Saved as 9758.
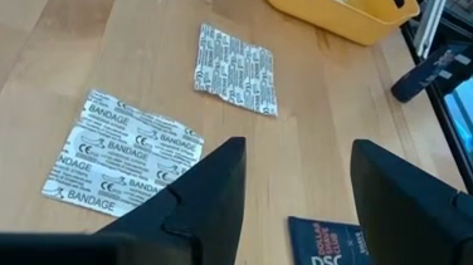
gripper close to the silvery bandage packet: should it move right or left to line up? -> Left.
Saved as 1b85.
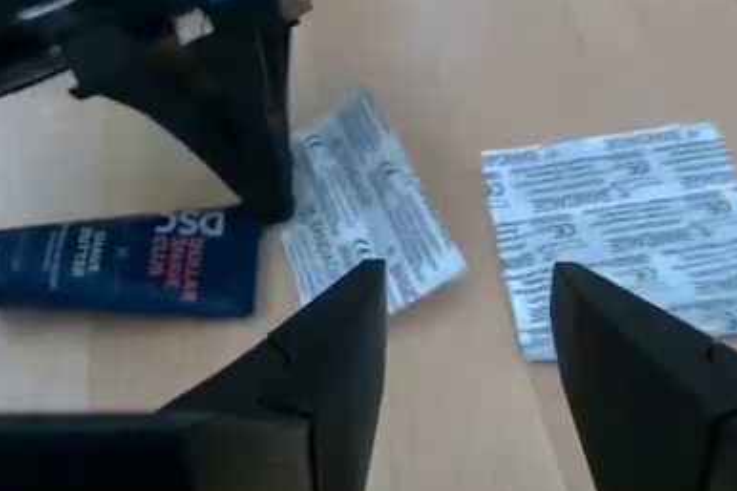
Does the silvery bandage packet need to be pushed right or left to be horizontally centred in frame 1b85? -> Left.
